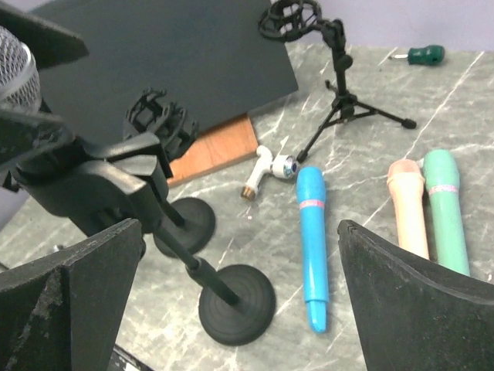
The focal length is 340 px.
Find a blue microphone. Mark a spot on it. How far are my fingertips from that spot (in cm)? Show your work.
Where the fingertips would meet: pixel (237, 226), depth ≈ 14.9 cm
Blue microphone: pixel (311, 189), depth ≈ 49.4 cm
Forward = object depth − fingertip depth = 49.4 − 14.9 = 34.5 cm
Right of the fingertips ≈ 9.5 cm
Down from the fingertips ≈ -1.0 cm
Distance = √(forward² + right² + down²) = √(34.5² + 9.5² + (-1.0)²) = 35.8 cm
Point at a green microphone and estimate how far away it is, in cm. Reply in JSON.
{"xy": [438, 169], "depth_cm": 45.3}
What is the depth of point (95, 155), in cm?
22.5
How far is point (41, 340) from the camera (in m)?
0.08
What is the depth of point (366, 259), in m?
0.11
